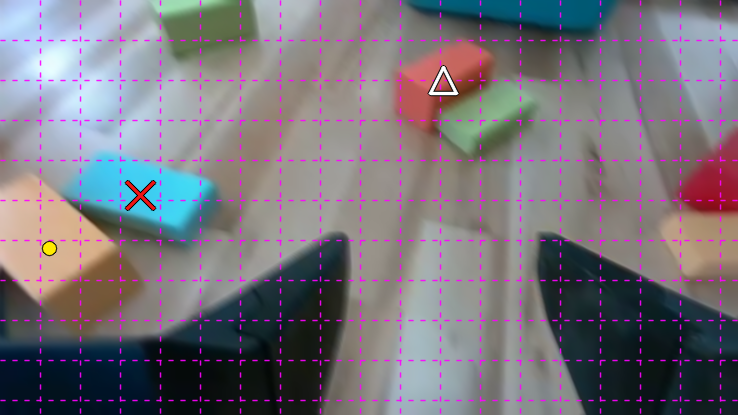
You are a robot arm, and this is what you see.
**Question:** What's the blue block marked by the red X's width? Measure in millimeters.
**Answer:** Approximately 33 mm.

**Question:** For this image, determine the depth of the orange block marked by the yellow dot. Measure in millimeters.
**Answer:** 158 mm.

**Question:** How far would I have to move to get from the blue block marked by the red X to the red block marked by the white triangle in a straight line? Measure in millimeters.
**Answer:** approx 166 mm

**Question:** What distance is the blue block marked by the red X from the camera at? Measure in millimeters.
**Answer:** Looks like 194 mm.

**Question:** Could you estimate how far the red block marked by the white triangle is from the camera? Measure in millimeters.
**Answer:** Estimated at 249 mm.

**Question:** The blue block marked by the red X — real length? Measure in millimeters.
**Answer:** It's about 64 mm long.

